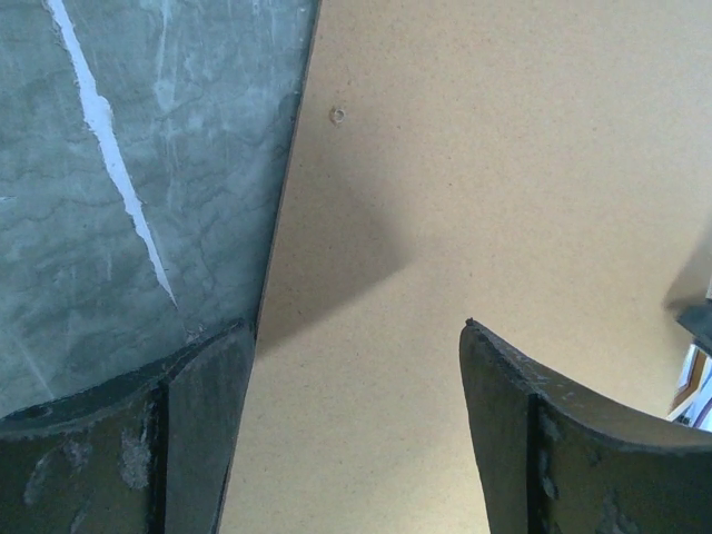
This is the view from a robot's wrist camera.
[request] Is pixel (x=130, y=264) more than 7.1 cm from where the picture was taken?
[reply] yes
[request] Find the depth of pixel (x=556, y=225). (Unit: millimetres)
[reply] 221 mm
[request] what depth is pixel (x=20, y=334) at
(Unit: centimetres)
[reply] 11.1 cm
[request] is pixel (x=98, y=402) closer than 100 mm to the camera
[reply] yes
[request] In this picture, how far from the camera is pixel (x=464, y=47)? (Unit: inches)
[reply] 6.5 in
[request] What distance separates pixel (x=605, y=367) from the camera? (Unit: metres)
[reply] 0.290 m
